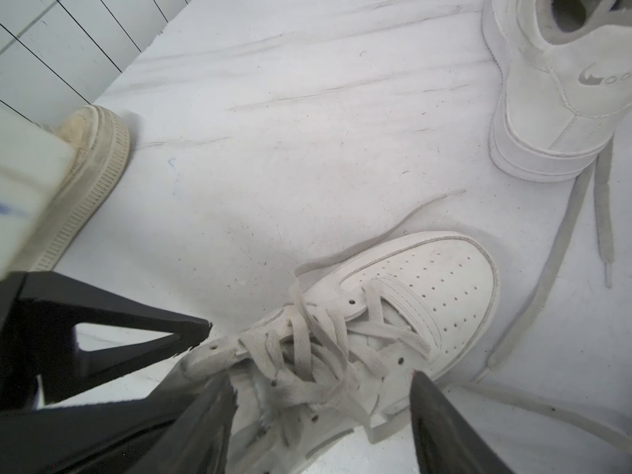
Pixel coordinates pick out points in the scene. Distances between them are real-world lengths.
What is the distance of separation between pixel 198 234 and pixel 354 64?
0.28m

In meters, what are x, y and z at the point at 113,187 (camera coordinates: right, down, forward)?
(-0.267, -0.061, 0.353)

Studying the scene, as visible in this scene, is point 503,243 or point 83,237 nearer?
point 503,243

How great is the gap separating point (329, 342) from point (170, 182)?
30.0 cm

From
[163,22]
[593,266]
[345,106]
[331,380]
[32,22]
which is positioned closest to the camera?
[331,380]

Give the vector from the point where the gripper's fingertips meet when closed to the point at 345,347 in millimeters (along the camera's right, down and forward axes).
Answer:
(13, 1, 38)

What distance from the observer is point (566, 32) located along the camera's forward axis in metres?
0.16

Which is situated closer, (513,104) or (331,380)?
(331,380)

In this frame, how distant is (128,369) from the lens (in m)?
0.14

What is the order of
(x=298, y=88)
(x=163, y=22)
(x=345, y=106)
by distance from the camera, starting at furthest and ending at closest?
(x=163, y=22)
(x=298, y=88)
(x=345, y=106)

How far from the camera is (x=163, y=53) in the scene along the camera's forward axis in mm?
468

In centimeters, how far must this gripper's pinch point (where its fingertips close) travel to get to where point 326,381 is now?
3.1

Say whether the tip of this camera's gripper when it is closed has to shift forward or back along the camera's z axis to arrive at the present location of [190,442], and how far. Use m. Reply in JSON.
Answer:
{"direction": "back", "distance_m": 0.029}

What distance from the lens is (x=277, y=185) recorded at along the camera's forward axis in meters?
0.30

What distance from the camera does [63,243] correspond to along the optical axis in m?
0.33

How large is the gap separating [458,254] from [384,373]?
0.09m

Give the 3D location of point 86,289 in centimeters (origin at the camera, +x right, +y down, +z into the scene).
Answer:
(-10.7, 2.3, 12.5)

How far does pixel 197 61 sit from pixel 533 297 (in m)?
0.53

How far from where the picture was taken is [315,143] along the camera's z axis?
30.7cm

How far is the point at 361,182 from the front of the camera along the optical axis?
27.3cm

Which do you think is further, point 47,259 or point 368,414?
point 47,259

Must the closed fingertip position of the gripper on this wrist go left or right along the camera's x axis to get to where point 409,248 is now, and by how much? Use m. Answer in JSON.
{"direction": "right", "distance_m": 0.066}

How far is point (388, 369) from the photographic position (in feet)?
0.47

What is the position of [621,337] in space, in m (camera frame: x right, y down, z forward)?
(0.211, 0.064, 0.180)

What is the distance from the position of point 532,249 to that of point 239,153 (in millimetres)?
312

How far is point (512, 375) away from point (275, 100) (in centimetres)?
36.3

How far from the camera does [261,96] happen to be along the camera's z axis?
0.36 m
